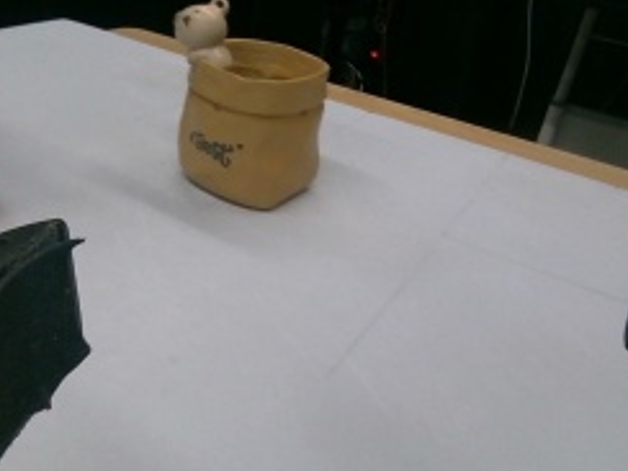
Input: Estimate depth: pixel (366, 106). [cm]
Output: 54.2 cm
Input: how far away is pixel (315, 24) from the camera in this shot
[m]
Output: 1.718 m
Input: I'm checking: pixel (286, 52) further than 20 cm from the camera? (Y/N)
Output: Y
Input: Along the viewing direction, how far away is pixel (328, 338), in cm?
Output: 23.7 cm
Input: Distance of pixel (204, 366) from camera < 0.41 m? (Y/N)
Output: Y
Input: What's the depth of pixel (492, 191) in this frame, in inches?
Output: 14.6 in
